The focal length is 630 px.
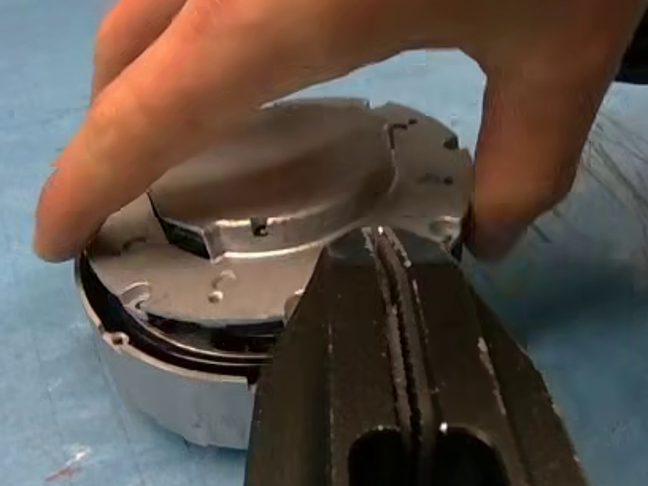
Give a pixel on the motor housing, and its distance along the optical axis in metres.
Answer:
(199,366), 0.119 metres

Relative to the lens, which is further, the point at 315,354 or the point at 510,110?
the point at 510,110

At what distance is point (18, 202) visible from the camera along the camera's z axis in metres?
0.22

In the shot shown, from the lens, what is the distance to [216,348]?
0.385 ft

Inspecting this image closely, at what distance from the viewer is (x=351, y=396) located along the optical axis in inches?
2.49

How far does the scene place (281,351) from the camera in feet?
0.23

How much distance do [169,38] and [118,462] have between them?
3.63 inches

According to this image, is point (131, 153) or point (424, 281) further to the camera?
point (131, 153)

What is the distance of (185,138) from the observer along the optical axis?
0.12m

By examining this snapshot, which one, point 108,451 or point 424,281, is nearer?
point 424,281

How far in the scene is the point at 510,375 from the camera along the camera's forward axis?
0.07 meters

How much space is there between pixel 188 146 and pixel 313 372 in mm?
68

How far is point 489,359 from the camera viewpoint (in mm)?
68

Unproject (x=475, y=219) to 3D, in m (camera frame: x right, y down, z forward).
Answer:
(0.033, -0.005, 0.137)

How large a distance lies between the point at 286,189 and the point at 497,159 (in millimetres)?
45

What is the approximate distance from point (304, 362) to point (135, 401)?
0.08m

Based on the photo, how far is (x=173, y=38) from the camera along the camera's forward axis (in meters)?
0.11

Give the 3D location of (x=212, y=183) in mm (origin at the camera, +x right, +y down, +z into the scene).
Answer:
(-25, -13, 140)
